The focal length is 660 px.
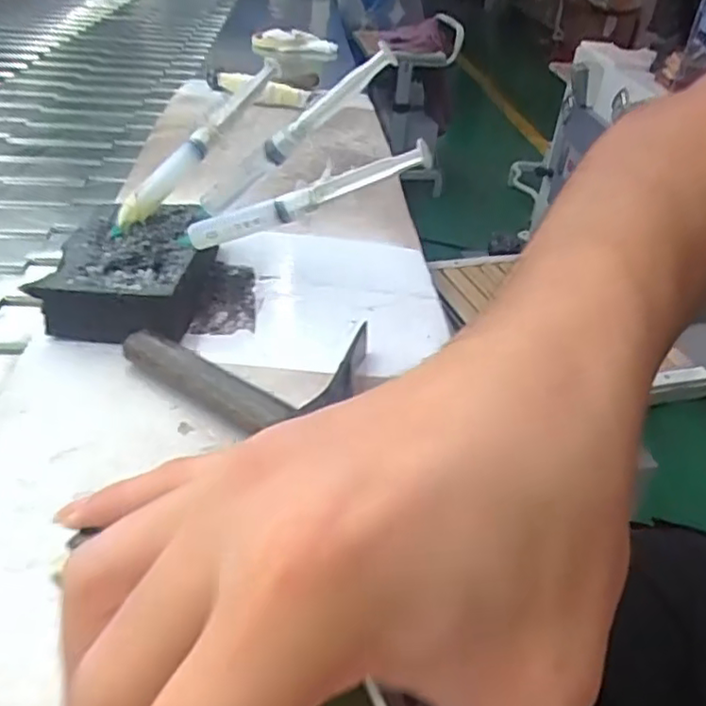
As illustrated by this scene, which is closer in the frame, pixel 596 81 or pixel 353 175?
pixel 353 175

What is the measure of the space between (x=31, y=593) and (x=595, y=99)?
70.26 inches

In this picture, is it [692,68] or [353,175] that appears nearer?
[353,175]

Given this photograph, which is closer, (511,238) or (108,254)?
(108,254)

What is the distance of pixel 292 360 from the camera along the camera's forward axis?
15.03 inches

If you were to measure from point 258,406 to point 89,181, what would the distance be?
20.24 inches

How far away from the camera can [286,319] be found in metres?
0.420

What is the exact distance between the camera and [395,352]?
40.0 cm

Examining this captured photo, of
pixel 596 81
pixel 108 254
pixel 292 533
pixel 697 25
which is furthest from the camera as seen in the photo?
pixel 596 81

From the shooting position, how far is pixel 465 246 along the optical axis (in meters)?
2.138

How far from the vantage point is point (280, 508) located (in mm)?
126

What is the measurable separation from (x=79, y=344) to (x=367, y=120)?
1.597ft

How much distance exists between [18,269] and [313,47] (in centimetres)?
85.2

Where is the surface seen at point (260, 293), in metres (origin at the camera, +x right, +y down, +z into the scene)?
(-0.061, -0.040, 0.440)

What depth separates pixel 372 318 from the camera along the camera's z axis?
433 millimetres

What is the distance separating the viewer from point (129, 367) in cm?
35.4

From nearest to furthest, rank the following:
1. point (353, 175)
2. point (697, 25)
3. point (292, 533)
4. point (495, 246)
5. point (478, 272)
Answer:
point (292, 533) → point (353, 175) → point (478, 272) → point (697, 25) → point (495, 246)

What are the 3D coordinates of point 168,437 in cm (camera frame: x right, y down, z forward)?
(-9.1, 4.2, 32.5)

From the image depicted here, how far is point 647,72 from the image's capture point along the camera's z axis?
1640 millimetres

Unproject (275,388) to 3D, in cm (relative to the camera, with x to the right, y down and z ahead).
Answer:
(-4.3, 2.0, 36.4)

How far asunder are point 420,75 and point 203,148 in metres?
2.411

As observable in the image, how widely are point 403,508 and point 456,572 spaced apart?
0.051 ft

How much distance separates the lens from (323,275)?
18.36 inches
